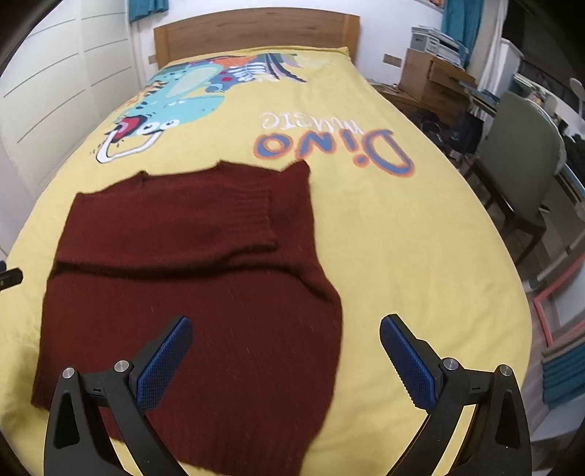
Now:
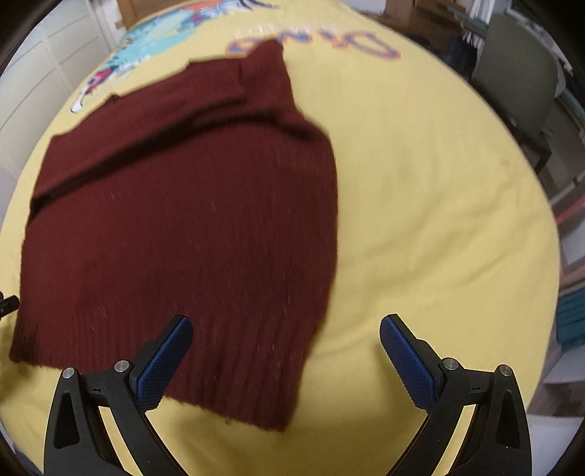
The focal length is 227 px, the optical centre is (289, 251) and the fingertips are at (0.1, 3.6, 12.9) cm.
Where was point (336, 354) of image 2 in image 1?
[329, 451]
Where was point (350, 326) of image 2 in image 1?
[339, 433]
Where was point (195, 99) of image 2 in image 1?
[229, 232]
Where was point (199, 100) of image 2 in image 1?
[233, 237]
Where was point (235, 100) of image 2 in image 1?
[267, 246]
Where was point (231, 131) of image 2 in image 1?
[261, 279]
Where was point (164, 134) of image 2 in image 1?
[200, 267]
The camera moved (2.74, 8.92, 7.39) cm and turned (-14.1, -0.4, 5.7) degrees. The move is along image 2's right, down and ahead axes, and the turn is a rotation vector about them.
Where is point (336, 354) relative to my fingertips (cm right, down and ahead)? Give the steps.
In image 1: (329, 451)
Lens distortion: too large to triangulate
Depth ≈ 13.8 cm
Right of the camera ≈ 3.2 cm
Down from the camera ≈ 6.9 cm
Offset = (right, down, depth) − fingertips = (3.2, 6.9, 13.8) − (0.1, 3.6, 12.9) = (3.1, 3.3, 0.9) cm
Between the fingers? no
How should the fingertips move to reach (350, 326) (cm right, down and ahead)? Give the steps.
In image 1: (339, 433)
Lens distortion: too large to triangulate
Depth ≈ 14.7 cm
Right of the camera ≈ 4.2 cm
Down from the camera ≈ 5.2 cm
Offset = (right, down, depth) − fingertips = (4.2, 5.2, 14.7) − (0.1, 3.6, 12.9) = (4.1, 1.6, 1.8) cm
Between the fingers? no
